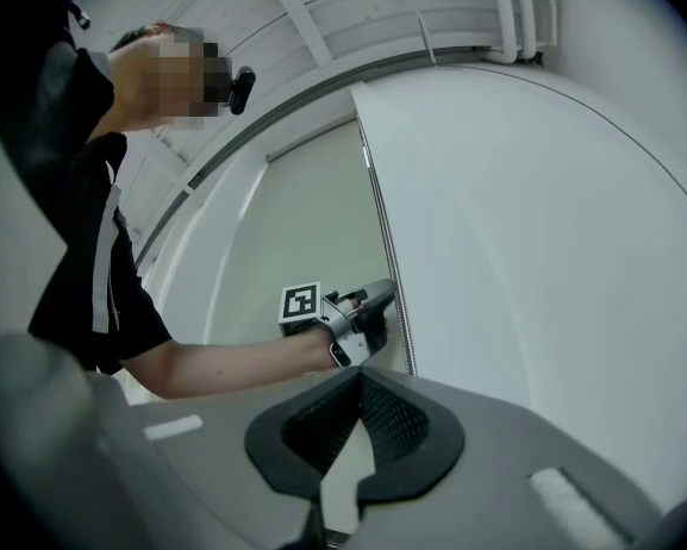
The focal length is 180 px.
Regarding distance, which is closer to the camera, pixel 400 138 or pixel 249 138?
pixel 400 138

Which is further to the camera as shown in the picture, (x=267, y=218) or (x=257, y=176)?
(x=257, y=176)

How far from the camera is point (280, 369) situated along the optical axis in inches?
8.87

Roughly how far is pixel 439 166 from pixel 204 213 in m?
0.90

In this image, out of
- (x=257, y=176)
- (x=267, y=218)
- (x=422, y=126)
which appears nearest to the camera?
(x=422, y=126)

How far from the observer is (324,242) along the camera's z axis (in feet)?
1.97

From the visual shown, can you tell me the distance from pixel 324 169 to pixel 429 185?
73.0 cm

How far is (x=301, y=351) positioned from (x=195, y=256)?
0.69m

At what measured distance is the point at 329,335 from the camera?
237 millimetres

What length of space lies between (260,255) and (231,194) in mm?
445

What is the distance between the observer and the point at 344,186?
2.253 ft

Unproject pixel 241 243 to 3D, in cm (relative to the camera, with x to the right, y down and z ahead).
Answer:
(-50.7, -15.7, 83.8)

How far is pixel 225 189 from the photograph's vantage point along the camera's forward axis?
0.82 m

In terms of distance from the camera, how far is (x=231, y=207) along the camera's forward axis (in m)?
0.84

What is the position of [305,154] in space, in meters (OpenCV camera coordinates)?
(-0.243, -0.730, 0.981)

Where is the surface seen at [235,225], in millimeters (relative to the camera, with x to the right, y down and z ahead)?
(-554, -252, 848)

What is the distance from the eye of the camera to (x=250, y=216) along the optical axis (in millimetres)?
914

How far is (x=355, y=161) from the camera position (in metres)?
0.74

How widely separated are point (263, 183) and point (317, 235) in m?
0.72

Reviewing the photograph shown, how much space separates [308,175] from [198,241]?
0.58m

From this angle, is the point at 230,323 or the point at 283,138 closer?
the point at 230,323

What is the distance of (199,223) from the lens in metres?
0.67

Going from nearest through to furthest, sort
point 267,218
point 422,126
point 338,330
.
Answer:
point 338,330
point 422,126
point 267,218
